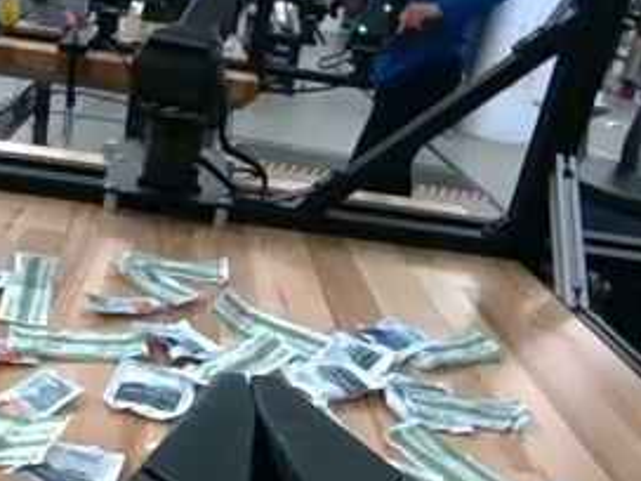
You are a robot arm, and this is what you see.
depth at the spot at (620, 418):
537 mm
the spot at (309, 293) camera distance:
627 mm
relative depth the spot at (50, 67) wrt the spot at (243, 180):
799 mm
the spot at (248, 220) depth:
759 mm
range to the spot at (547, 288):
762 mm
the spot at (488, 477) camera depth:
430 mm
